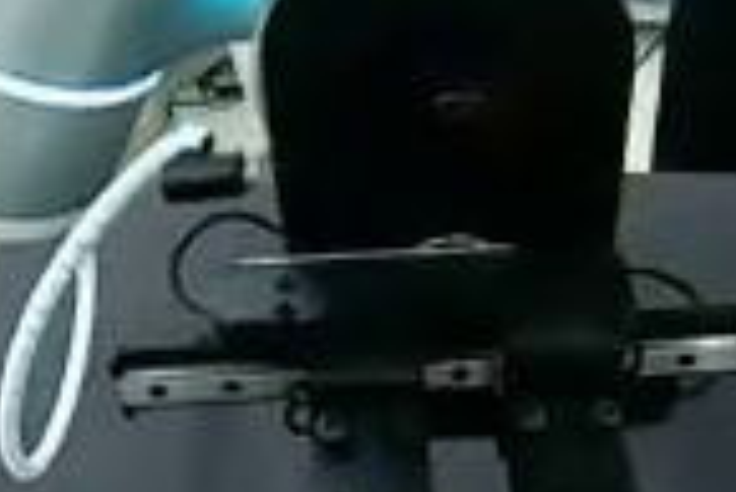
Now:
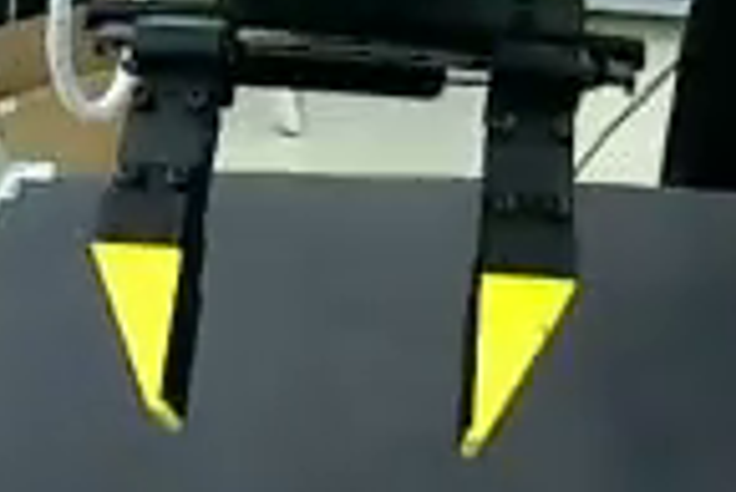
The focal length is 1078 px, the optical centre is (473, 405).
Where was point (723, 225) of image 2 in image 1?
[721, 205]
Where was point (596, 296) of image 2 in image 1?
hidden
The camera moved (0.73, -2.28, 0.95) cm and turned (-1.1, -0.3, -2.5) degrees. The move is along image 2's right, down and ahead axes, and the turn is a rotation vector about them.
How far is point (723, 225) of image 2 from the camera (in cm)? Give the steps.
Match in image 1: (721, 205)
Lens distortion: too large to triangulate
Depth by eye ≈ 71.8 cm
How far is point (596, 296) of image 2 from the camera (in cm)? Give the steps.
Match in image 1: hidden, so can't triangulate
Depth by eye ≈ 66.2 cm
